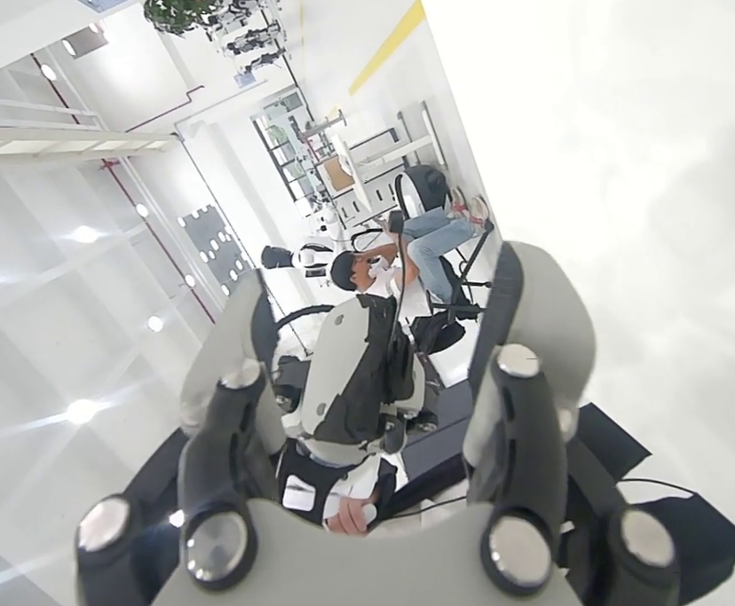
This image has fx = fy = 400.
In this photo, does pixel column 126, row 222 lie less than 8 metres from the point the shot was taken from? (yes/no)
Yes

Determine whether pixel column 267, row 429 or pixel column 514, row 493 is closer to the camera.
Pixel column 514, row 493

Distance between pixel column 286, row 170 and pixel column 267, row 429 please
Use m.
6.8 metres

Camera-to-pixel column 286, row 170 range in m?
6.3 metres

